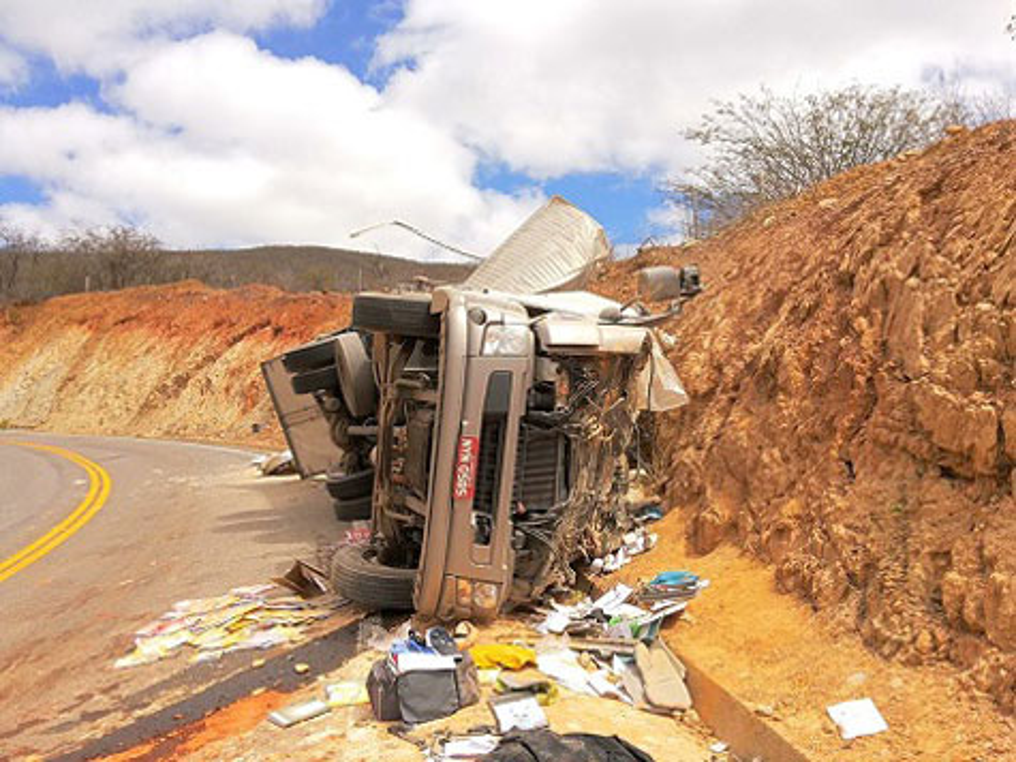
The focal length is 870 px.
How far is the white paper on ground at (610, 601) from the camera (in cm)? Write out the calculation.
Endpoints: (626, 584), (602, 612)
Actual size ≈ 26.1 cm
Size in pixels = √((626 − 602)² + (612 − 584)²) = 37 px
Depth = focal length × actual size / size in pixels = 870 × 26.1 / 37 = 613.7 cm
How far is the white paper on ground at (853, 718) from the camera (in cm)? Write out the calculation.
Endpoints: (826, 709), (888, 727)
Actual size ≈ 31.6 cm
Size in pixels = √((888 − 826)² + (727 − 709)²) = 65 px
Depth = focal length × actual size / size in pixels = 870 × 31.6 / 65 = 423.0 cm
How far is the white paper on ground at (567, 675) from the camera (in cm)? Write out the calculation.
Endpoints: (539, 653), (597, 695)
Actual size ≈ 43.2 cm
Size in pixels = √((597 − 539)² + (695 − 653)²) = 72 px
Depth = focal length × actual size / size in pixels = 870 × 43.2 / 72 = 522.0 cm
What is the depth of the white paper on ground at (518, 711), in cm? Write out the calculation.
Endpoints: (491, 713), (545, 713)
Actual size ≈ 27.5 cm
Size in pixels = 545 − 491 = 54 px
Depth = focal length × actual size / size in pixels = 870 × 27.5 / 54 = 443.1 cm
